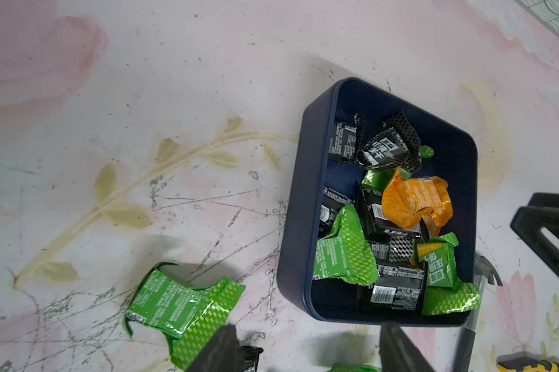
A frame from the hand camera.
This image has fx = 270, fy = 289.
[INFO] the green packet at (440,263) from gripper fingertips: 0.229 metres.
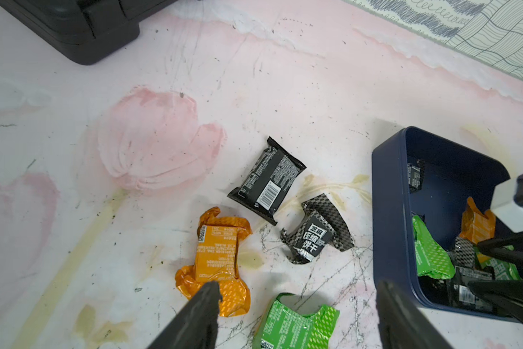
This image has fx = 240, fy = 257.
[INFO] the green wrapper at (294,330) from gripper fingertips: 0.138 metres.
